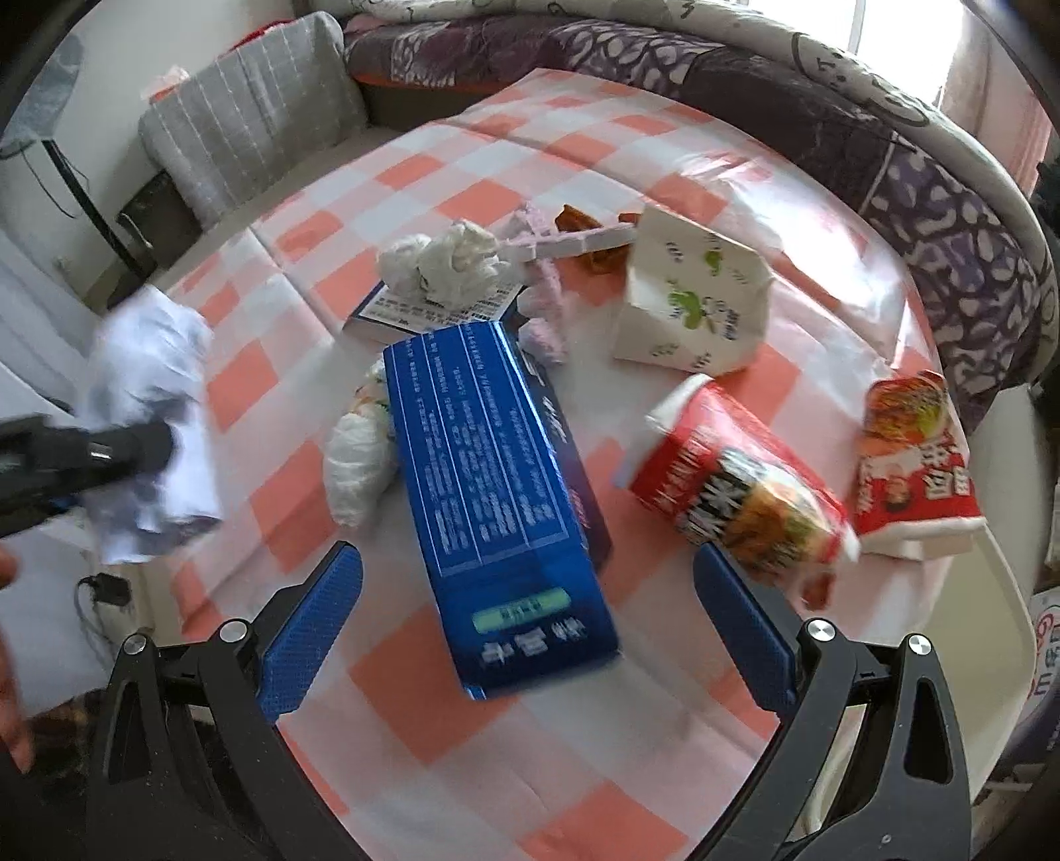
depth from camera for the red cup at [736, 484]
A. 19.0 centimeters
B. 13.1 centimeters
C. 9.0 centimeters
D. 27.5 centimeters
B. 13.1 centimeters

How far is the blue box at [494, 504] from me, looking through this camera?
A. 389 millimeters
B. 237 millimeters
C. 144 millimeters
C. 144 millimeters

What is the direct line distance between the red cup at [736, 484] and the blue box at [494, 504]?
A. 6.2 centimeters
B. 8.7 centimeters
B. 8.7 centimeters

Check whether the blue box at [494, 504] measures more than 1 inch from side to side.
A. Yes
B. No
A. Yes

